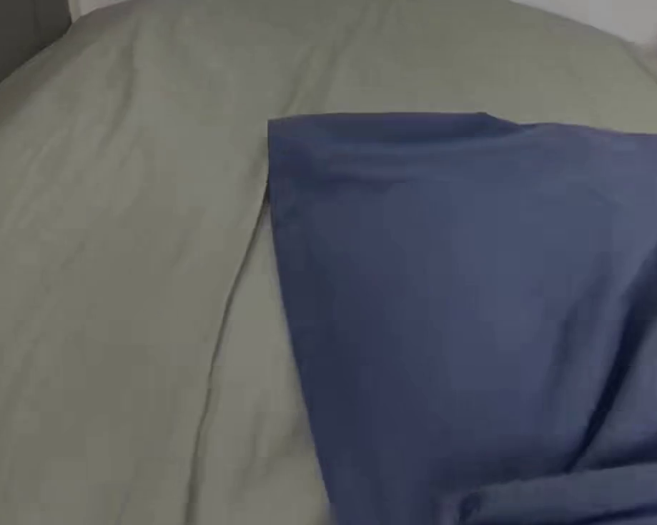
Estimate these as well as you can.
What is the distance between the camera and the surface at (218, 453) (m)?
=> 0.141
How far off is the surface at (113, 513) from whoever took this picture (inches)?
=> 4.9
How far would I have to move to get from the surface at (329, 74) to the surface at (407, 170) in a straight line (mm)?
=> 160
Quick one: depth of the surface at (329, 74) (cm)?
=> 34.4
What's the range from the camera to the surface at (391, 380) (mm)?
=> 157
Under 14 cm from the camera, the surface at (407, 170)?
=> no
